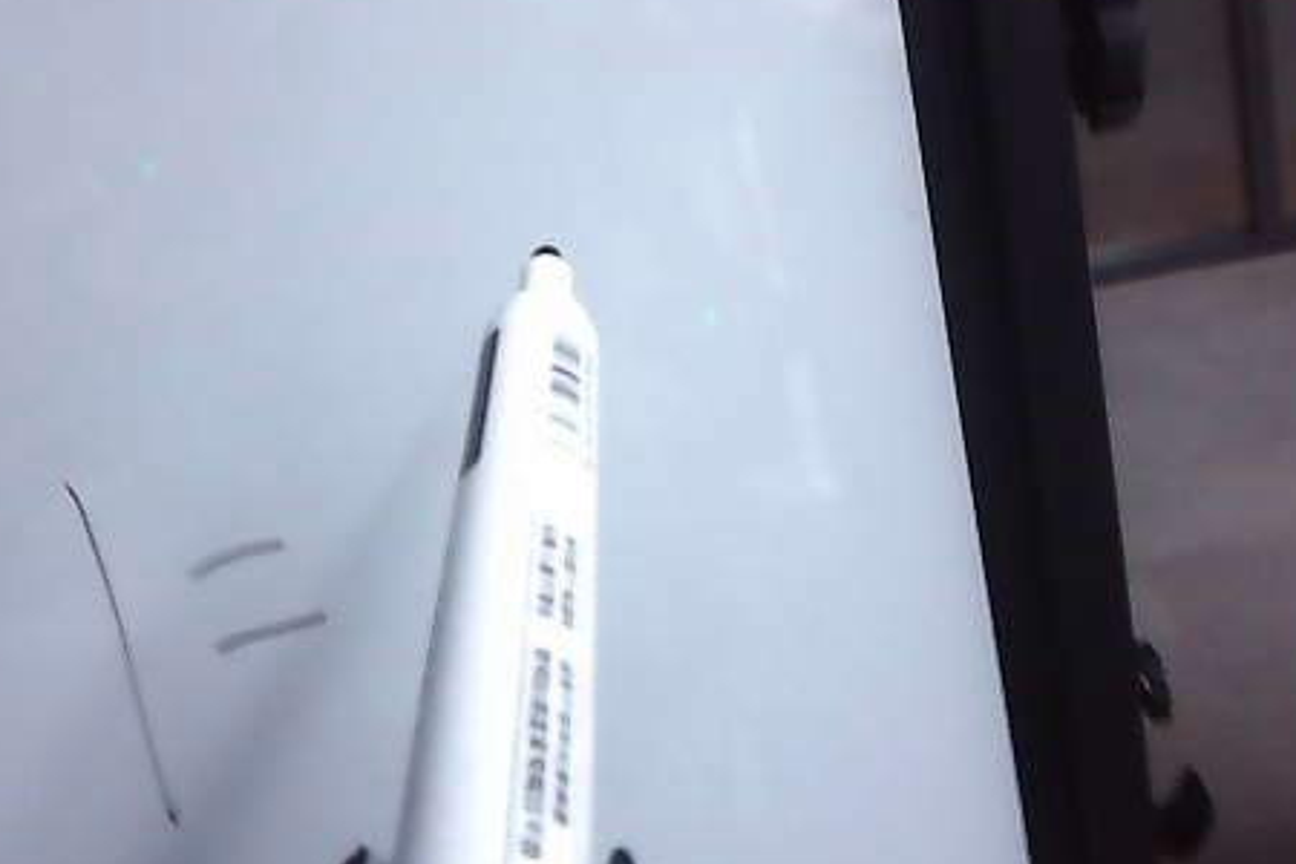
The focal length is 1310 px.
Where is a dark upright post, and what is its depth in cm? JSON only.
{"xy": [989, 257], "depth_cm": 35.5}
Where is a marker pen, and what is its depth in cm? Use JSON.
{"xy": [528, 663], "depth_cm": 10.9}
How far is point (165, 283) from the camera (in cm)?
37.8
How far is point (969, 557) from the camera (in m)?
0.397
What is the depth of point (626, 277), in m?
0.372
